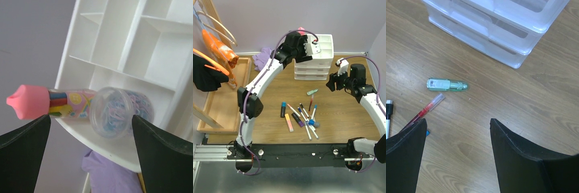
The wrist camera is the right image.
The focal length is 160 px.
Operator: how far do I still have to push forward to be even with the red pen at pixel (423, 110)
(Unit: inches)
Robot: 4.8 in
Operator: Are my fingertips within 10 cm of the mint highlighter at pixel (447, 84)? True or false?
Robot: false
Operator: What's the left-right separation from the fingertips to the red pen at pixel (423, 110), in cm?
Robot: left 7.7 cm
